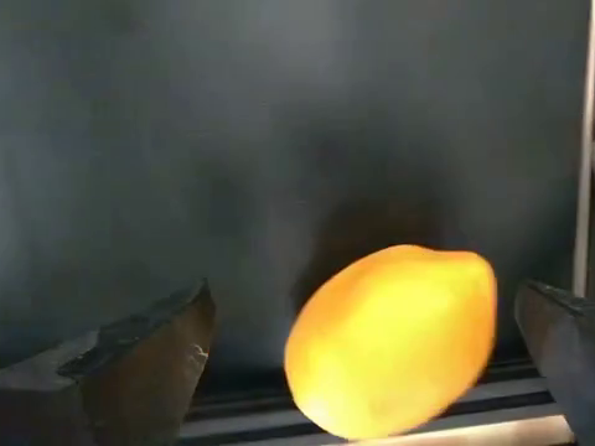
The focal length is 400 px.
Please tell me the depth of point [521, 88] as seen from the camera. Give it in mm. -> That's 161 millimetres.
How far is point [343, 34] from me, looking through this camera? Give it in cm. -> 15.3 centimetres.
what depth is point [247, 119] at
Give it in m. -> Roughly 0.161 metres.
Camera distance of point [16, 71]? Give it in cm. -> It's about 15.7 centimetres away.
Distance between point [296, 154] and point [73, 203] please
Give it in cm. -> Approximately 9.3 centimetres.
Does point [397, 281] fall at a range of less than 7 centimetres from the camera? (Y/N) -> N
